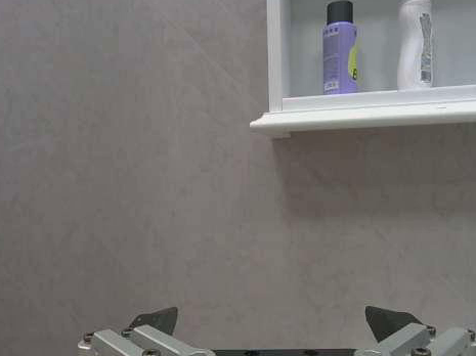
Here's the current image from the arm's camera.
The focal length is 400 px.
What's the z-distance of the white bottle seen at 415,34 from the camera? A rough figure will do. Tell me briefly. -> Approximately 43 centimetres.
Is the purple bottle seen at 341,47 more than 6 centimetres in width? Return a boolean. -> False
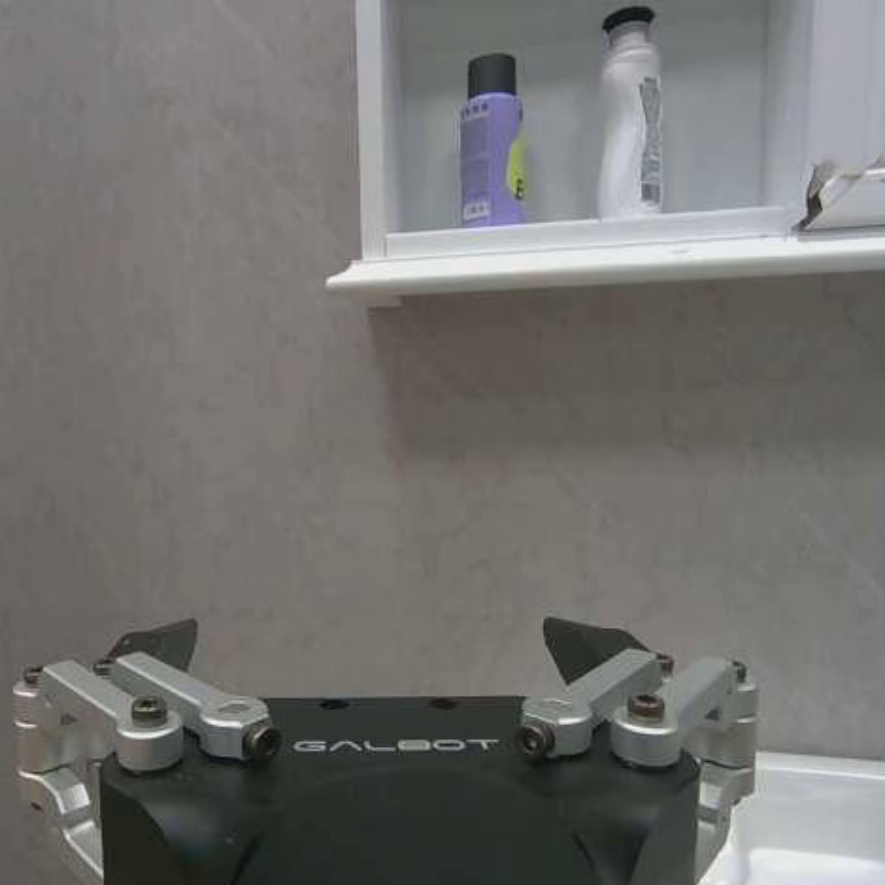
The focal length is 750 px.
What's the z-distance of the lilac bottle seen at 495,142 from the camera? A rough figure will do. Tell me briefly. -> Approximately 45 centimetres.
